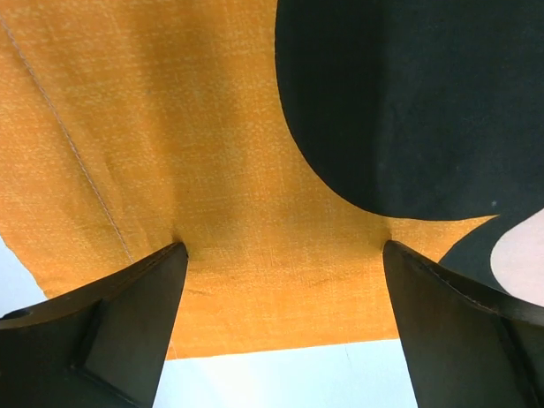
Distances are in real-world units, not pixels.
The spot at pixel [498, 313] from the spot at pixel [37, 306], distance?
approximately 10.5 cm
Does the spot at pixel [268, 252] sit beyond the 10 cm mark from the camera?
yep
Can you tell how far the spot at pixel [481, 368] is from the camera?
approximately 7.3 cm
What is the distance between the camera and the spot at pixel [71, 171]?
approximately 12.5 cm
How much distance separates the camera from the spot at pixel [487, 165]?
approximately 12.6 cm
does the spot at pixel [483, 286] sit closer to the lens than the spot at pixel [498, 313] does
nope
